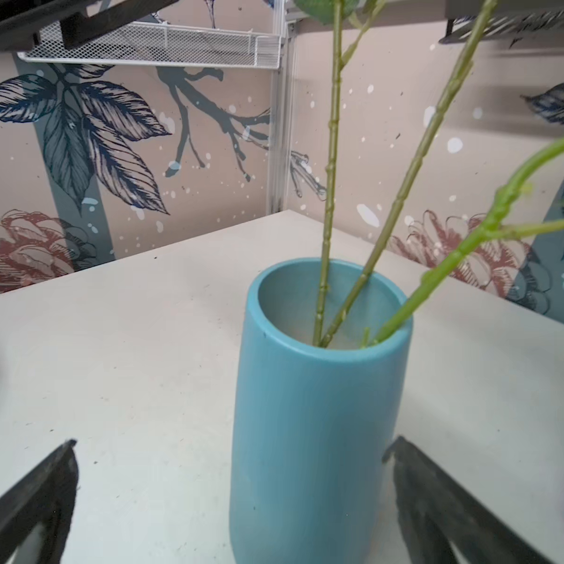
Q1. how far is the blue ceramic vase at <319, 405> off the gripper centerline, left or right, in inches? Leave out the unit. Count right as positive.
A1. 1.3

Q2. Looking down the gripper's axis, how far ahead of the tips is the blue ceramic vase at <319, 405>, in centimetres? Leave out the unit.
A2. 2.7

